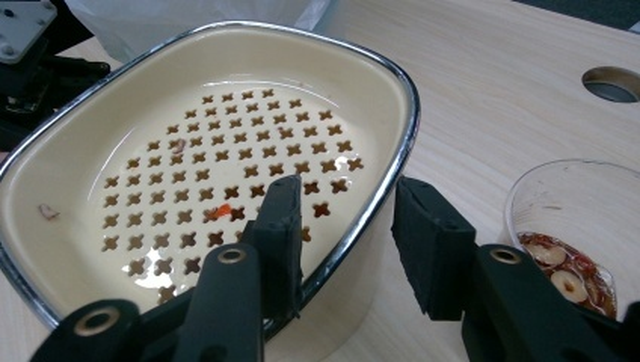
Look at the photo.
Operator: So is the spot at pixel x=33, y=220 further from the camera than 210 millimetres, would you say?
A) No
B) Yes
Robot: A
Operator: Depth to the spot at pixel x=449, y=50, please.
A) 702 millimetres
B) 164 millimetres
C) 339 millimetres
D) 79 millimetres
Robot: C
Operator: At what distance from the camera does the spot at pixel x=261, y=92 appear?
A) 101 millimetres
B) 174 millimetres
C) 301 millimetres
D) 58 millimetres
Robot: B
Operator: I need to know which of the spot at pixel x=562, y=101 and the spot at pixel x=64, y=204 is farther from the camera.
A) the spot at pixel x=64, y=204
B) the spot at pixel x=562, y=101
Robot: B
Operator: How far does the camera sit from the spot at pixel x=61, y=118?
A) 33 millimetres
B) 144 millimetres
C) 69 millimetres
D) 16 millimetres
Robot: B
